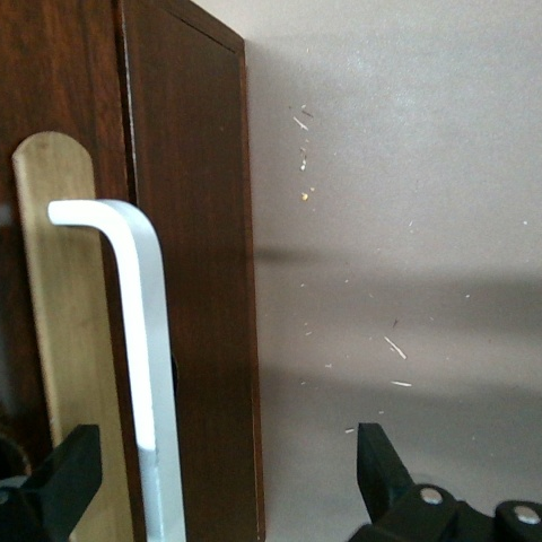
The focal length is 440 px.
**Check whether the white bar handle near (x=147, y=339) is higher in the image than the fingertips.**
Yes.

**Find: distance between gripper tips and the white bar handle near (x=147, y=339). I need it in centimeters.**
6.3 cm from the fingertips.

